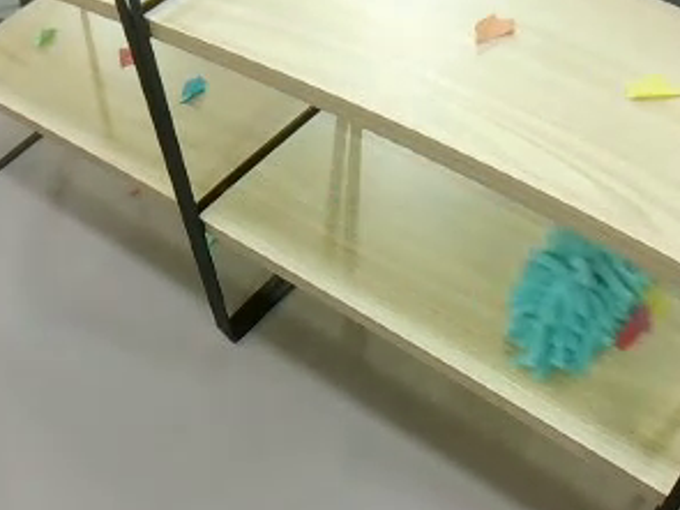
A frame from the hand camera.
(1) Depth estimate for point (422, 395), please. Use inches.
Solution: 27.5 in
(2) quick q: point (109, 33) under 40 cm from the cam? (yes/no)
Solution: no
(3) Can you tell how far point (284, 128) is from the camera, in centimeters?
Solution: 69.5 cm
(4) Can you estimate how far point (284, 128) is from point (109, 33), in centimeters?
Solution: 25.9 cm
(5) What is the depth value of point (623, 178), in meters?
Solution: 0.378 m
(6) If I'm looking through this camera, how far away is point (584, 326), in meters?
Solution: 0.504 m
